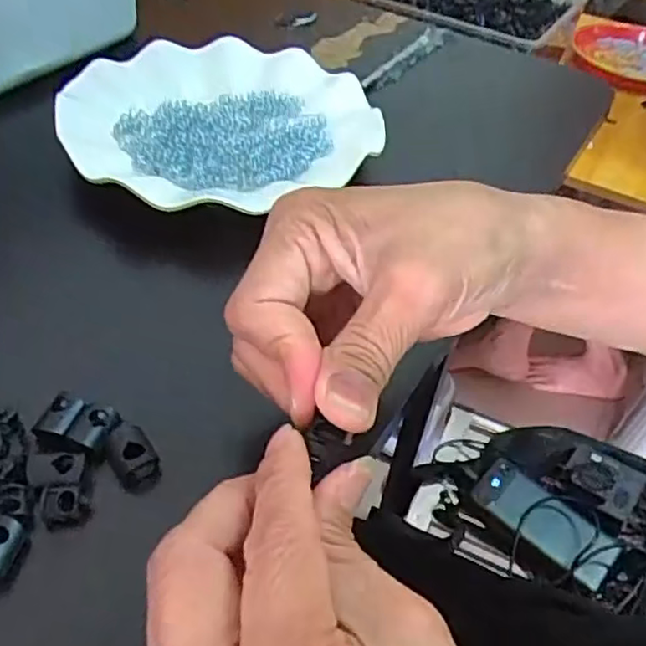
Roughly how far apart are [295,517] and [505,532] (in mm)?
592

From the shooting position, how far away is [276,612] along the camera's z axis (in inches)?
5.61

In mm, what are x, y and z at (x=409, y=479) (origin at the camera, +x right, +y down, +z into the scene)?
(97, 176, 754)

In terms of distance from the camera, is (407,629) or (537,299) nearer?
(407,629)

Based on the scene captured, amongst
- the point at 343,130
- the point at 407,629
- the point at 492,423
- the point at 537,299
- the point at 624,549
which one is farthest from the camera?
the point at 492,423

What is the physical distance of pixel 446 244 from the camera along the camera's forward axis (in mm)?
213

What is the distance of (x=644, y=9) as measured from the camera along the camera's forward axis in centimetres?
177.4

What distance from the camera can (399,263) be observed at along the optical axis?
20.7cm

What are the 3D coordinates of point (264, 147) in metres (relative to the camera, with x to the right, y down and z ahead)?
(-0.034, -0.101, 0.389)

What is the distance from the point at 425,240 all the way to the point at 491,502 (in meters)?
0.56

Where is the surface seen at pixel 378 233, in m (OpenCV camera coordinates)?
(0.018, -0.029, 0.220)

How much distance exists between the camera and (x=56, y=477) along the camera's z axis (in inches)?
9.62

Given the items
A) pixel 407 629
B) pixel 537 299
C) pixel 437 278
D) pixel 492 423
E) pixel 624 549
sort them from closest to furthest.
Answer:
pixel 407 629
pixel 437 278
pixel 537 299
pixel 624 549
pixel 492 423

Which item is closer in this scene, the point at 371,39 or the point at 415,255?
the point at 415,255

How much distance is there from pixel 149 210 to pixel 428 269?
18.6 centimetres

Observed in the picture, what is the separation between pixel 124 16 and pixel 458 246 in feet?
1.39

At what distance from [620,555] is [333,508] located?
590 millimetres

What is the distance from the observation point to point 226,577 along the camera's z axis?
164 mm

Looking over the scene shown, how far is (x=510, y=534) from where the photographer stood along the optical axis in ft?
2.29

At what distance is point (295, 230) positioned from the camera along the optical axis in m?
0.22

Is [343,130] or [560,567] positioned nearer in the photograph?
[343,130]

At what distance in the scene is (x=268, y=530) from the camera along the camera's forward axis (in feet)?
0.53

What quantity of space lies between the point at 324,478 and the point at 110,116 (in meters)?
0.29
